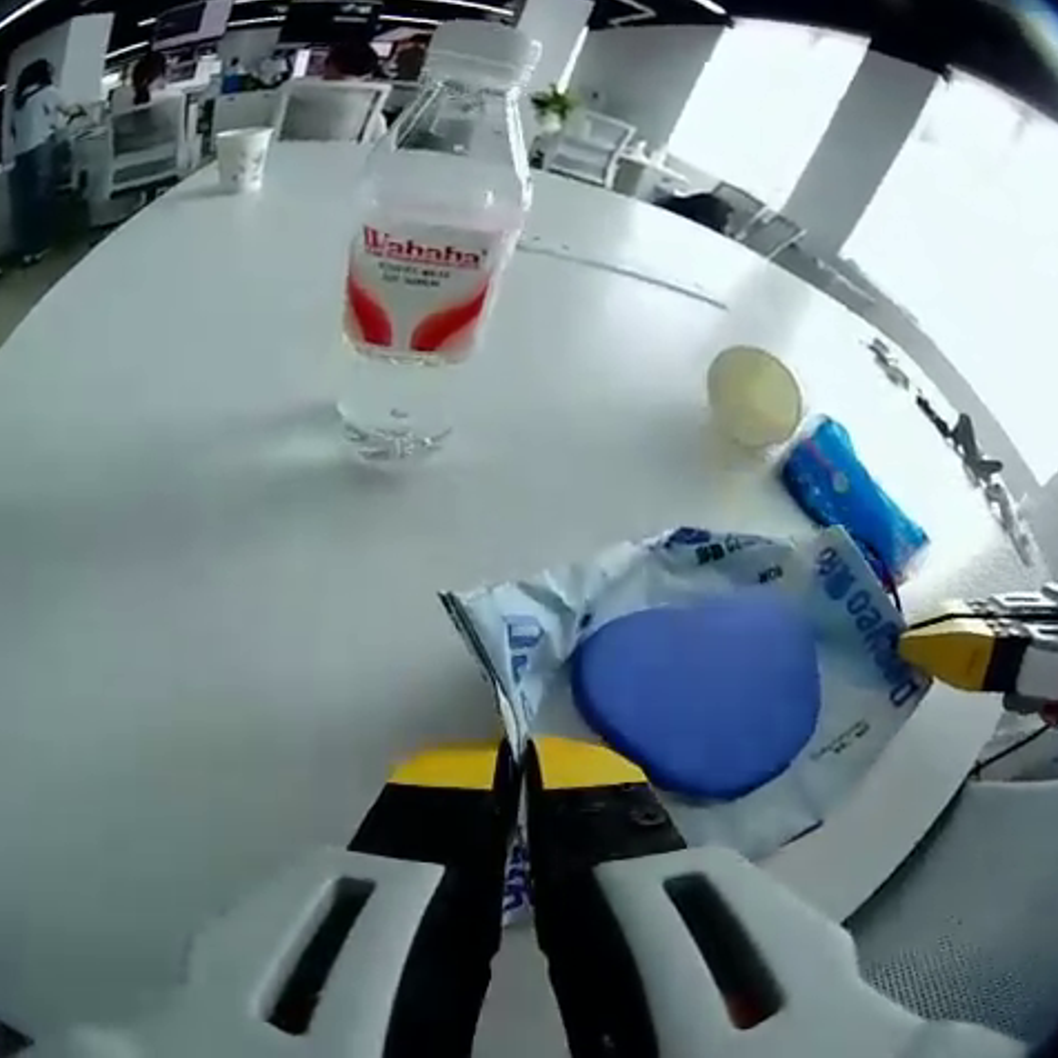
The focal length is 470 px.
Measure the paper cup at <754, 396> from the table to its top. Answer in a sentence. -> As it sits, the paper cup at <754, 396> is 60 millimetres tall.
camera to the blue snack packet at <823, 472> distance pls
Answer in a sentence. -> The blue snack packet at <823, 472> appears at a camera distance of 286 millimetres.
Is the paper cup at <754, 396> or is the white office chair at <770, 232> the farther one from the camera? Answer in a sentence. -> Measured from the camera, the farther of the paper cup at <754, 396> and the white office chair at <770, 232> is the white office chair.
